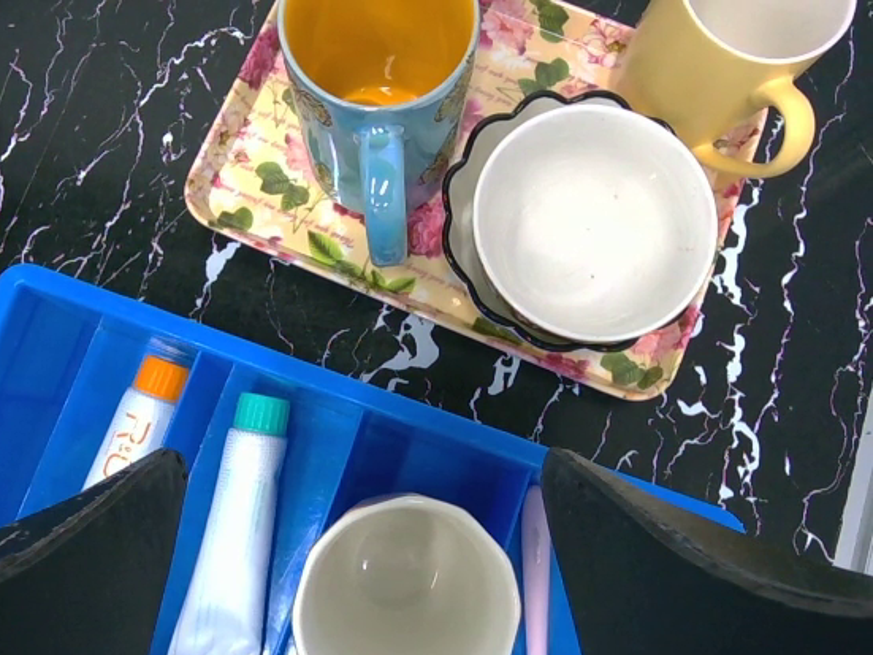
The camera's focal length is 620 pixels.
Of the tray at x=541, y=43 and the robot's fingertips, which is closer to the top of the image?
the tray at x=541, y=43
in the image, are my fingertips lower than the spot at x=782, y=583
nope
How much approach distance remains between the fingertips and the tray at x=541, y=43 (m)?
0.325 m
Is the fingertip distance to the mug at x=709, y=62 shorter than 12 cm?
nope
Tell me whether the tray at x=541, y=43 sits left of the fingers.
nope
